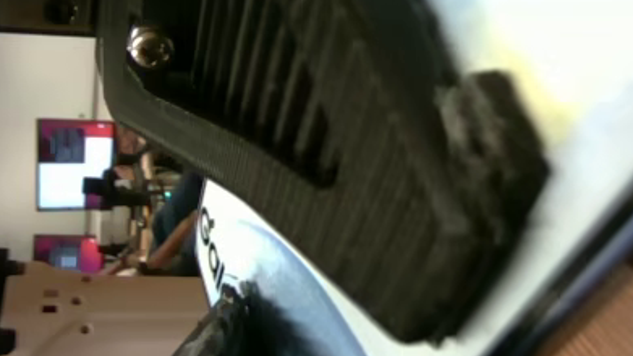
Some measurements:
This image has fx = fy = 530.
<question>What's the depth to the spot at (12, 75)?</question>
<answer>Approx. 3.423 m</answer>
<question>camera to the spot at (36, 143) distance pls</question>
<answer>Approx. 2.857 m</answer>
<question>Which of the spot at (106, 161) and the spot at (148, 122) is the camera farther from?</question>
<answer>The spot at (106, 161)</answer>
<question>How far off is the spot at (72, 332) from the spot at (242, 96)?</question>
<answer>Approx. 0.308 m</answer>
